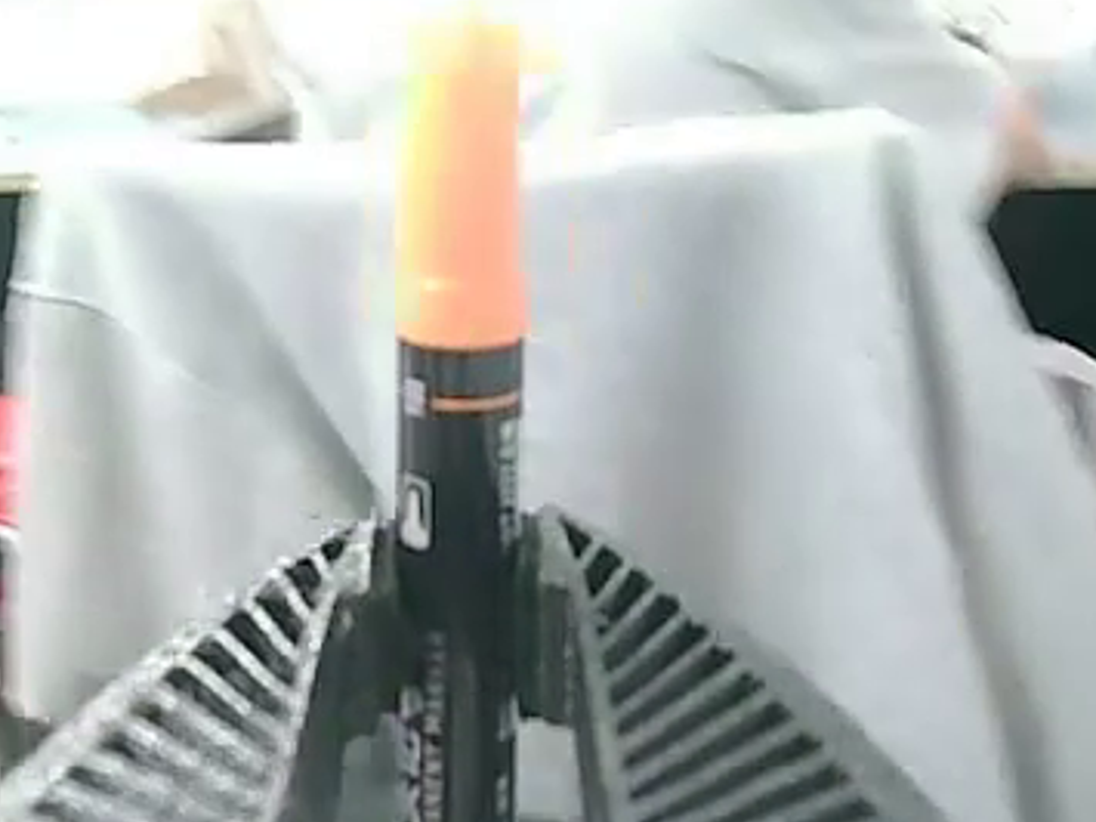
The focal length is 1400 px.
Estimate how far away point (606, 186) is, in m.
0.602
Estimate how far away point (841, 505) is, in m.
0.589
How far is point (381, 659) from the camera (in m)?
0.127
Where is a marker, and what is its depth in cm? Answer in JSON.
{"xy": [461, 292], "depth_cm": 12.5}
